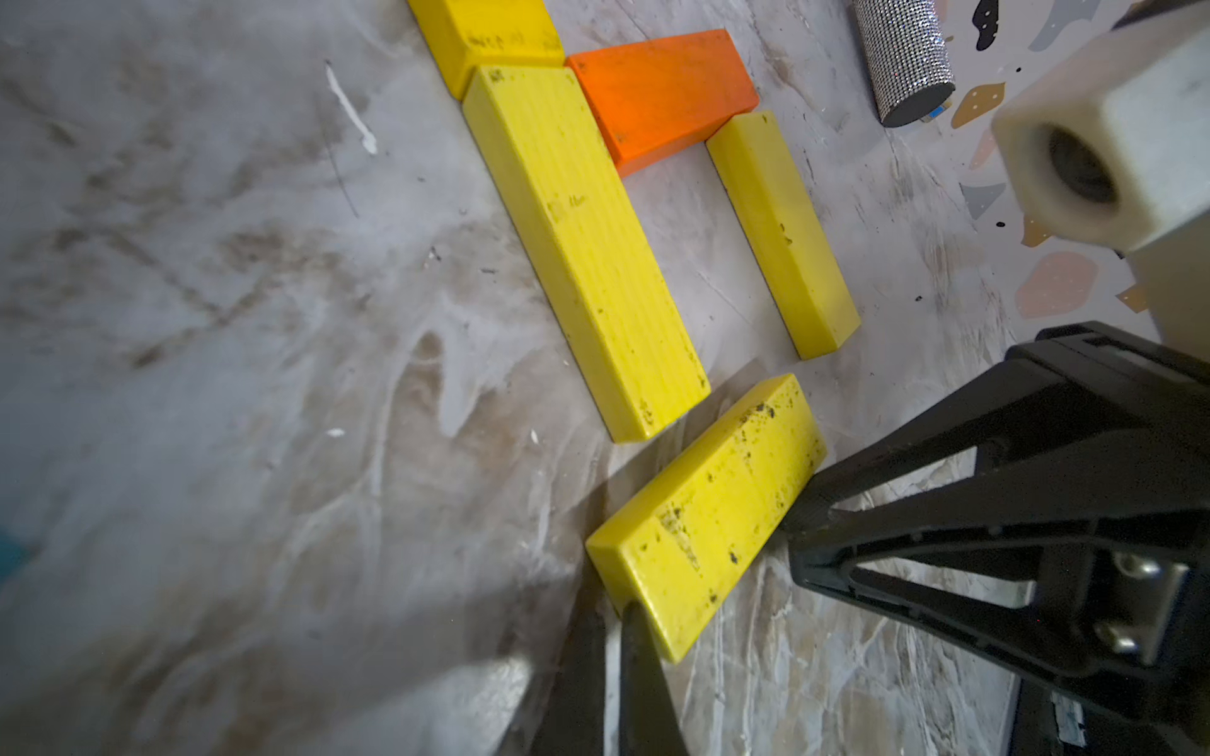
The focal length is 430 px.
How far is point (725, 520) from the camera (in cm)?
10.9
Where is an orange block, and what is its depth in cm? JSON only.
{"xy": [665, 90], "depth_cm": 13.0}
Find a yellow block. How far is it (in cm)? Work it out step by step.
Location: (750, 150)
Endpoints: (734, 116), (836, 348)
Span in pixels = sqrt((836 - 734)^2 + (348 - 116)^2) = 253 px
Real span: about 8.7 cm
Depth = focal length * real span / span in pixels = 430 * 8.7 / 253 = 14.8 cm
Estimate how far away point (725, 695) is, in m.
0.12
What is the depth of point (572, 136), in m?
0.10
